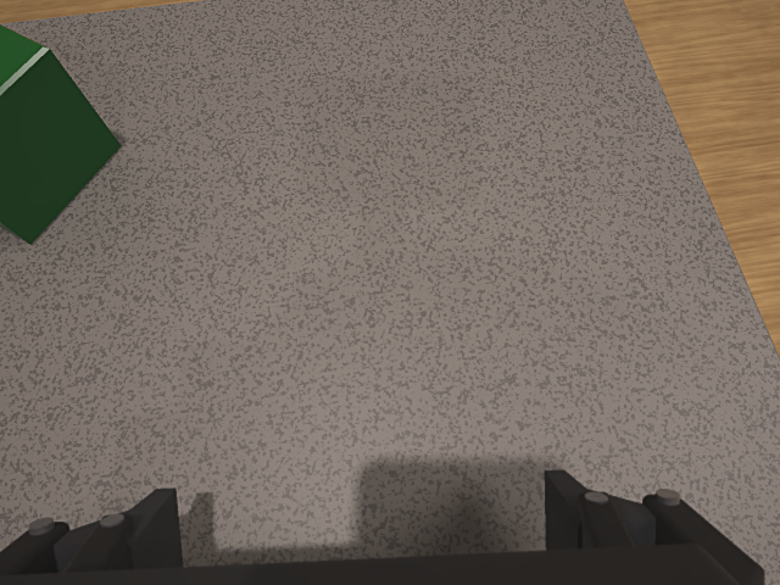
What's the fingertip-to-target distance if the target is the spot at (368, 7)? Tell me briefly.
Around 20.5 cm to the spot at (368, 7).
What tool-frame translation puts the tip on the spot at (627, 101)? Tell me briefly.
Shift 10.0 cm right, 12.3 cm up and 9.0 cm forward.
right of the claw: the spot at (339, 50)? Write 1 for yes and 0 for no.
0
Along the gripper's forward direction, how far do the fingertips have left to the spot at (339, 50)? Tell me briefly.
About 10.5 cm along the axis.
